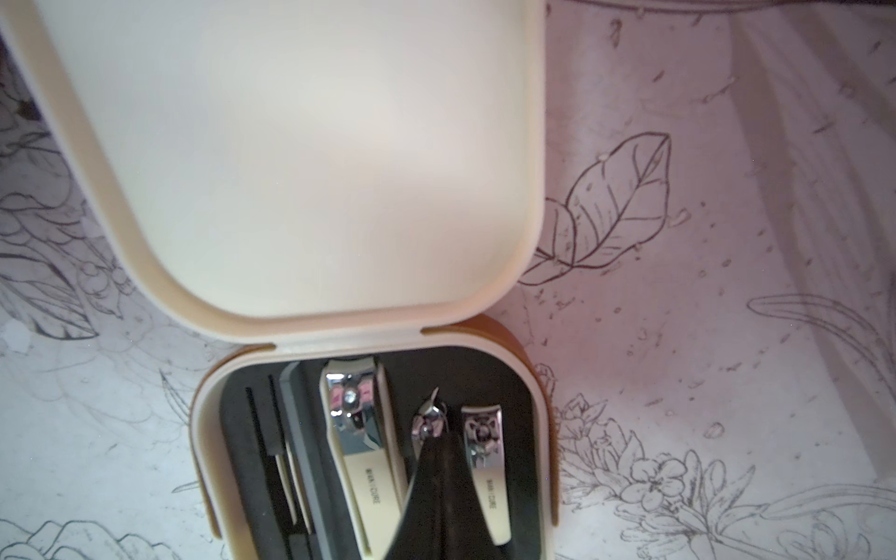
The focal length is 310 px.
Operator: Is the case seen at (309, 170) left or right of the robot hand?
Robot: Left.
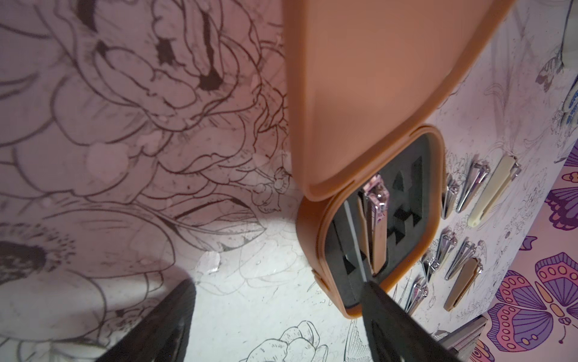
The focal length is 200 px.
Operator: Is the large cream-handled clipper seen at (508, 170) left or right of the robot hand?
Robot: Right.
